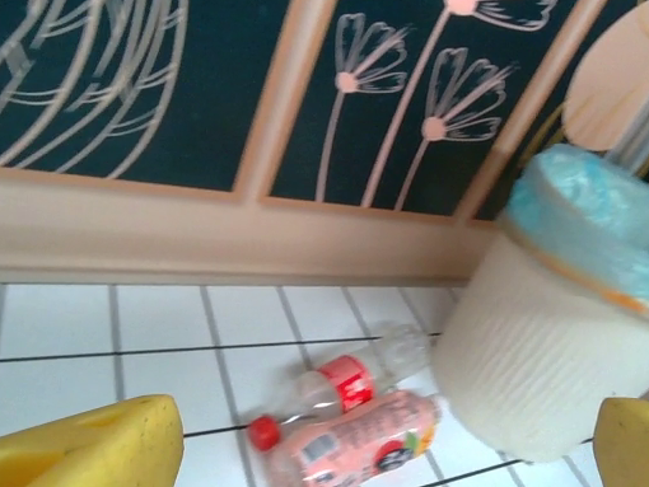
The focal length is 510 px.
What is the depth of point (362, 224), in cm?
72.4
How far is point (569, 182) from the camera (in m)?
0.64
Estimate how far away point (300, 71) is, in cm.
53.8
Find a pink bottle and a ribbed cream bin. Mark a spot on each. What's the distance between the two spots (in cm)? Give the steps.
Pink bottle: at (330, 457), depth ≈ 42.8 cm
Ribbed cream bin: at (531, 352), depth ≈ 52.5 cm
Offset across the image ≈ 21.1 cm
Depth offset = 52.5 − 42.8 = 9.7 cm
Total distance = √(offset across the image² + depth offset²) = √(21.1² + 9.7²) = 23.2 cm
